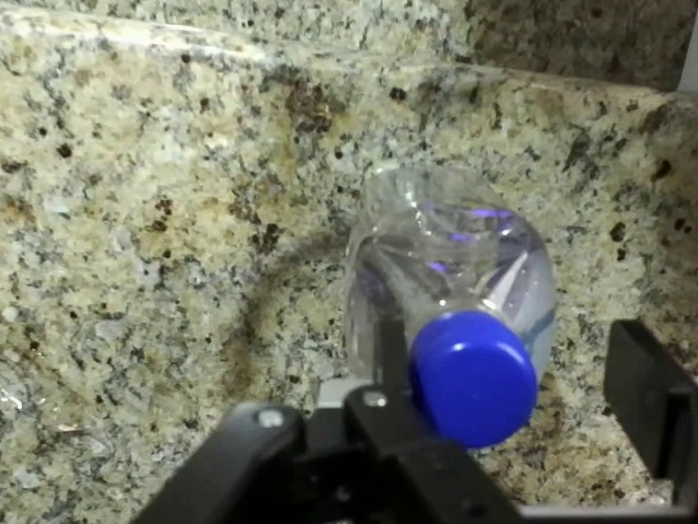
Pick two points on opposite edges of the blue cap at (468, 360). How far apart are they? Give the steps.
Real size ≈ 3.1 cm
Endpoints: (454, 312), (493, 444)
Size in the image = sqrt((493 - 454)^2 + (444 - 312)^2) = 138 px
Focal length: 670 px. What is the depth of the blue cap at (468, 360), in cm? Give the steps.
Depth = focal length * real size / size in the image = 670 * 3.1 / 138 = 15.1 cm
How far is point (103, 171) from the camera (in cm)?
30.8
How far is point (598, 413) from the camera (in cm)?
35.1
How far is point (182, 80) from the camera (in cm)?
29.8
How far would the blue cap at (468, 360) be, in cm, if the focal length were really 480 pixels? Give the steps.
Depth = focal length * real size / size in the image = 480 * 3.1 / 138 = 10.8 cm
